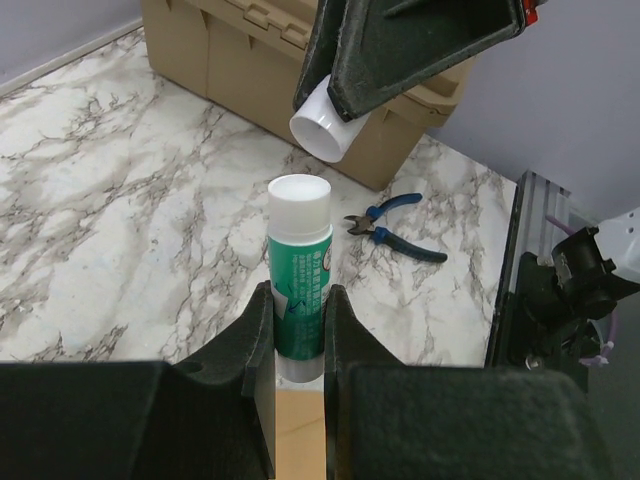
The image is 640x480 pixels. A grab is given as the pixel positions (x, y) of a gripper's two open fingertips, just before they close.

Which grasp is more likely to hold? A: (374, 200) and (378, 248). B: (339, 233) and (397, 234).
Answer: B

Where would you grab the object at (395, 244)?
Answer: [[386, 225], [401, 264]]

